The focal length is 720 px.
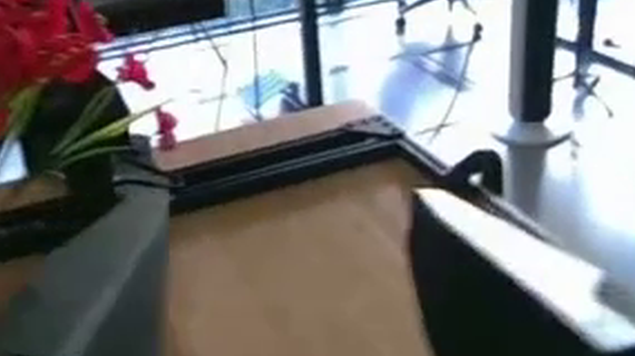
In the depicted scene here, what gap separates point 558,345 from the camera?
7.3 centimetres

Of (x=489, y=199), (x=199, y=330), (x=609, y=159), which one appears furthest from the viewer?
(x=609, y=159)

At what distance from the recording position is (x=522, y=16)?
267.8 centimetres

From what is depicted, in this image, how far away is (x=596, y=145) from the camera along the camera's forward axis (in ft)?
9.025

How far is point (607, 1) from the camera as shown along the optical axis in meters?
4.193

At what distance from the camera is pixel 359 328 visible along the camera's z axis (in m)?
0.644

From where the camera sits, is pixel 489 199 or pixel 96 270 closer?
pixel 96 270

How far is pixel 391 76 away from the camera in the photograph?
3445 mm

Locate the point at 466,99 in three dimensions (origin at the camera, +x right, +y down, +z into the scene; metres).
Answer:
(0.625, -0.342, 3.148)

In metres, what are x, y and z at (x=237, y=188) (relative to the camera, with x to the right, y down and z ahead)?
(-0.094, 0.011, 0.842)

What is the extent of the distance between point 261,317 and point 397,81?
2.813m

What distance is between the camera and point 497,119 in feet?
9.691

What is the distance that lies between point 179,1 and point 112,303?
1.125 m

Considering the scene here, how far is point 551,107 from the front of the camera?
2.904 metres

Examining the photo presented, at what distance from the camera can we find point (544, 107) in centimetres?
285.0

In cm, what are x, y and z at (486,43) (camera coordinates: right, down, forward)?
(84.7, -68.8, 372.5)

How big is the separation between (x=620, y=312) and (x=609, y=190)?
2.578 meters

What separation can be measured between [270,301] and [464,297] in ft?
1.962

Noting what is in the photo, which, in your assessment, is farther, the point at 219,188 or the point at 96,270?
the point at 219,188

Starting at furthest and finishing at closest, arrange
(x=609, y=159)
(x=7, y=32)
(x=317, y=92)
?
(x=317, y=92), (x=609, y=159), (x=7, y=32)

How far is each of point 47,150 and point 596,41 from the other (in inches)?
132.91

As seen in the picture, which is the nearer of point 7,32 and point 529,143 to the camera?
point 7,32
